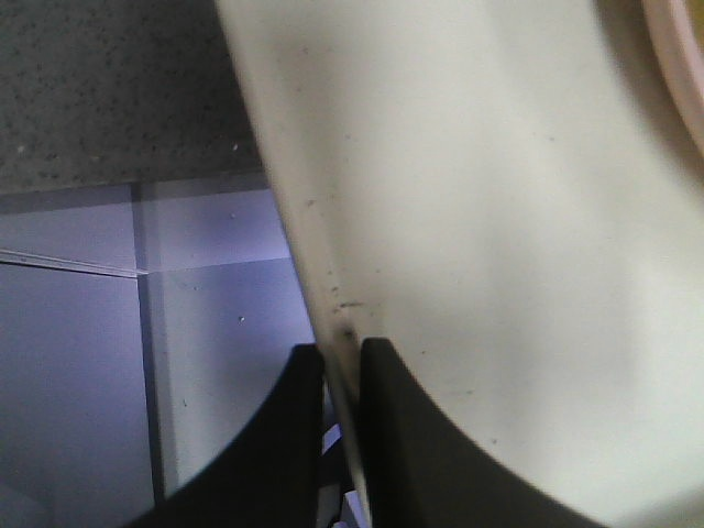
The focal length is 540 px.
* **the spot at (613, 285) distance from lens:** 6 inches
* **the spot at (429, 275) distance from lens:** 6 inches
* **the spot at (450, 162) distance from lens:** 6 inches
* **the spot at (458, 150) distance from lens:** 6 inches
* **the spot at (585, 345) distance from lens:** 6 inches
